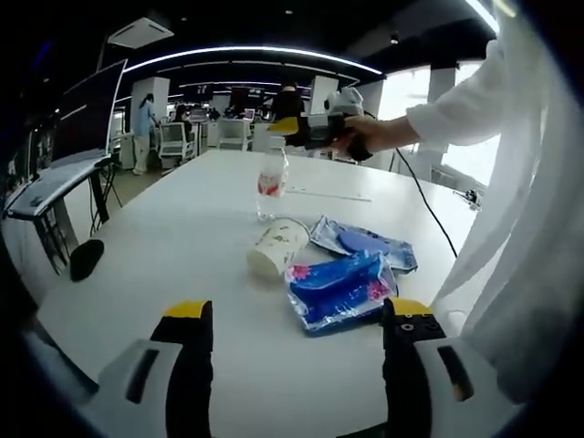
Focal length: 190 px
Depth to point (x=370, y=279), please. (in inches)
=> 9.7
Depth to point (x=411, y=265), please. (in inches)
=> 11.8
Depth to point (x=135, y=169), please. (in inches)
=> 99.8
Depth to point (x=153, y=121), please. (in inches)
=> 96.7
Depth to point (x=338, y=196), please. (in inches)
=> 24.5
